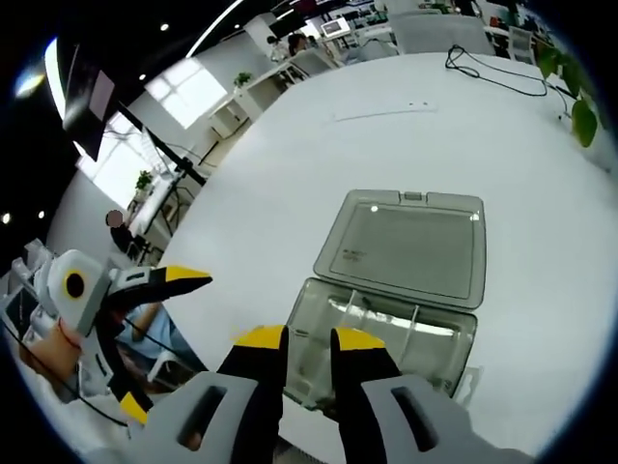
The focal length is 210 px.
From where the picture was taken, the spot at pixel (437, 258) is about 16.2 cm away.
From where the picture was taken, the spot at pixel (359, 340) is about 9.0 cm away.
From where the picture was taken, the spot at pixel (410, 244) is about 18.4 cm away.
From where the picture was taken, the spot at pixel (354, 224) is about 22.5 cm away.
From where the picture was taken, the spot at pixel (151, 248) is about 286.1 cm away.
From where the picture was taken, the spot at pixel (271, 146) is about 52.8 cm away.
